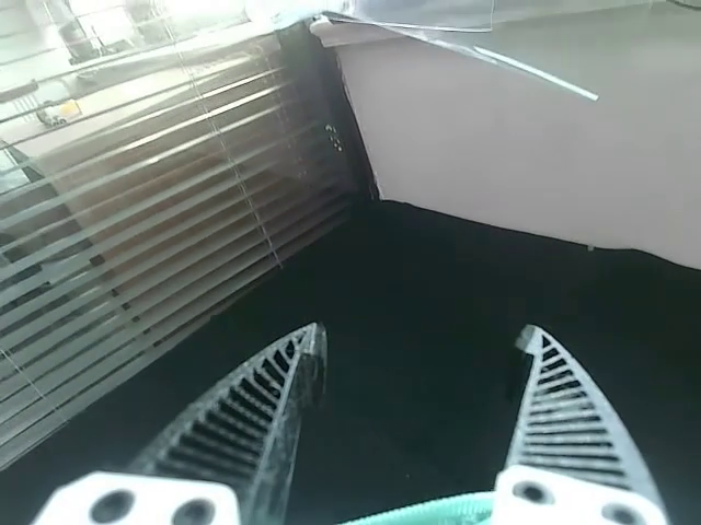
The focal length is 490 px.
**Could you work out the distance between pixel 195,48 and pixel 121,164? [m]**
Around 0.161 m, point to point.

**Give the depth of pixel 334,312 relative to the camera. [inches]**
23.1 in or so.

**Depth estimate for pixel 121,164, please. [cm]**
Approximately 56.3 cm.

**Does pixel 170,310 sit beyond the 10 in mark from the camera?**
yes

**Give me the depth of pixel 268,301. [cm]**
64.6 cm or so.

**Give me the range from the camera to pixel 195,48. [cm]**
Roughly 58.2 cm from the viewpoint.

